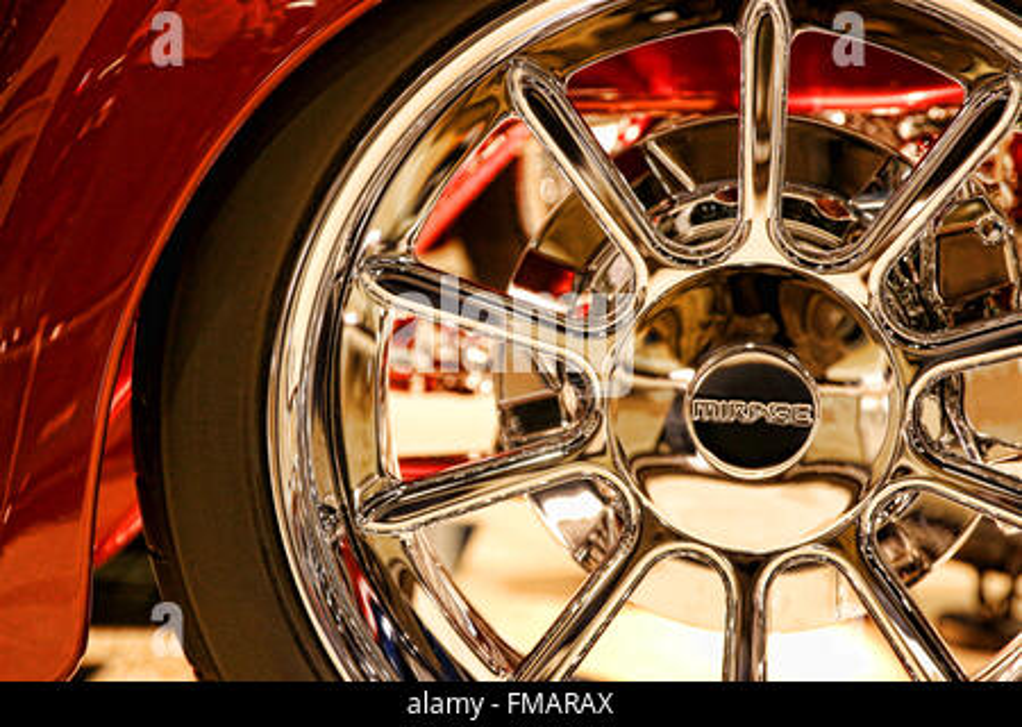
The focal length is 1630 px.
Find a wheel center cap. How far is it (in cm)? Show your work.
Location: (757, 407)
Endpoints: (625, 466), (886, 346)
Size in the image = √((886 − 625)² + (466 − 346)²) = 287 px
Physical size ≈ 15.2 cm
Depth = focal length × physical size / size in the image = 1630 × 15.2 / 287 = 86.3 cm
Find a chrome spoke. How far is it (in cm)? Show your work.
Location: (471, 489)
Endpoints: (359, 516), (605, 469)
Size in the image = √((605 − 359)² + (516 − 469)²) = 250 px
Physical size ≈ 13.8 cm
Depth = focal length × physical size / size in the image = 1630 × 13.8 / 250 = 90.0 cm
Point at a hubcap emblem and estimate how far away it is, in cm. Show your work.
Location: (752, 412)
Endpoints: (689, 396), (814, 428)
Size in the image = √((814 − 689)² + (428 − 396)²) = 129 px
Physical size ≈ 6.7 cm
Depth = focal length × physical size / size in the image = 1630 × 6.7 / 129 = 84.7 cm
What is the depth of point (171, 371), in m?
0.856
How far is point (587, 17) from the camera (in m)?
0.849
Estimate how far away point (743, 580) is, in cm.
89.2
